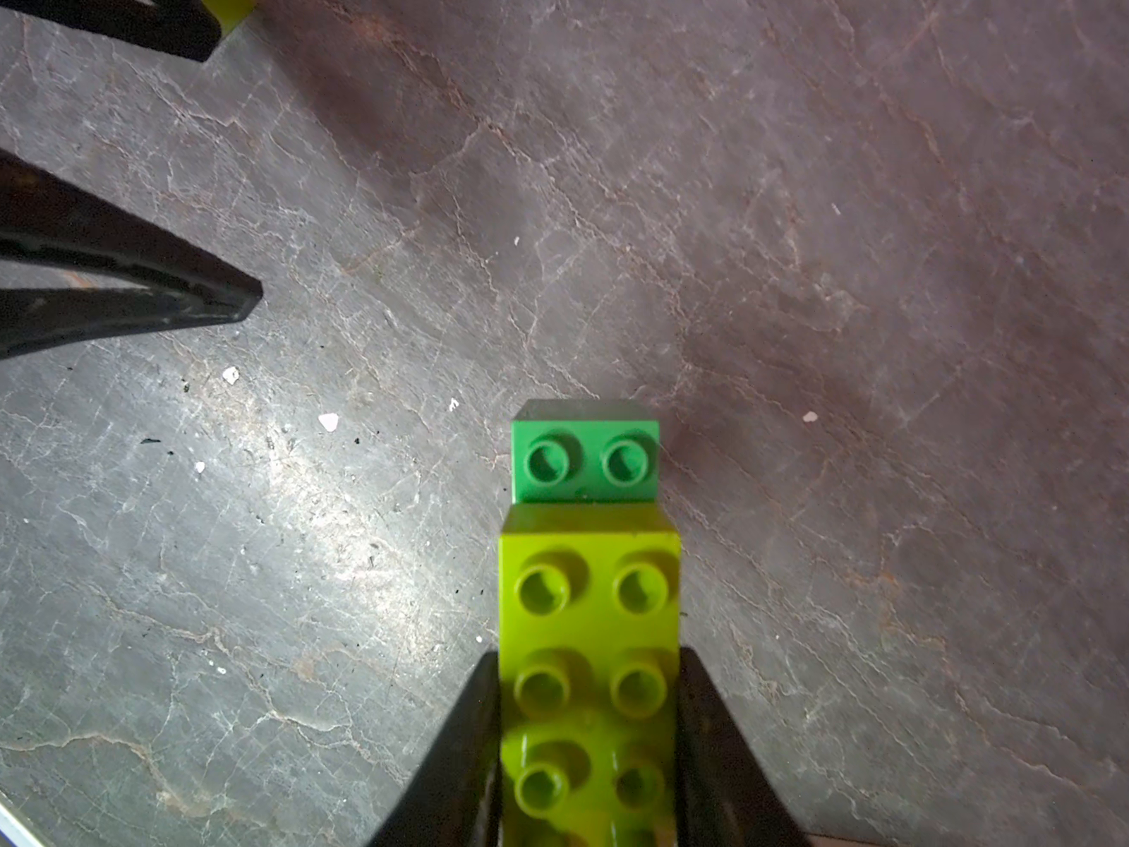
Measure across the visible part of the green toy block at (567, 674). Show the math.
Physical size ≈ 3.1 cm
Edge pixels: (499, 674), (677, 674)
Size in pixels = 677 - 499 = 178 px
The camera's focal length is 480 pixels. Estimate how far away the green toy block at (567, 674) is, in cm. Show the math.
Depth = focal length * physical size / size in pixels = 480 * 3.1 / 178 = 8.4 cm
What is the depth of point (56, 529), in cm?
22.4
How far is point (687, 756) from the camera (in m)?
0.081
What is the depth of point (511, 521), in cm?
8.6
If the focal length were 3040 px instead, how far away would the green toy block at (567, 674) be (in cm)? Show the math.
Depth = focal length * physical size / size in pixels = 3040 * 3.1 / 178 = 52.9 cm
